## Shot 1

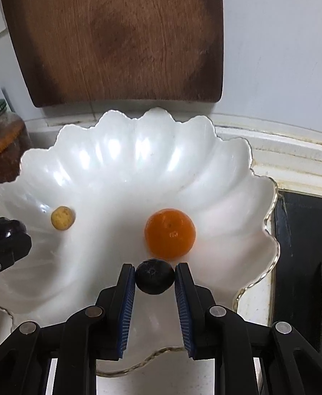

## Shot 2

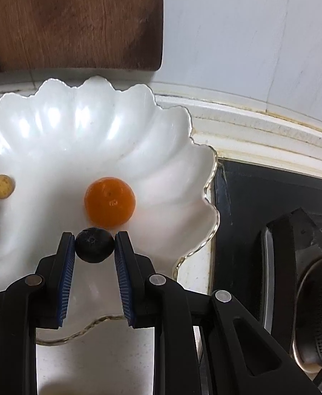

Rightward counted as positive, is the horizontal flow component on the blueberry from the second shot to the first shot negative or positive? positive
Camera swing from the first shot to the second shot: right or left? right
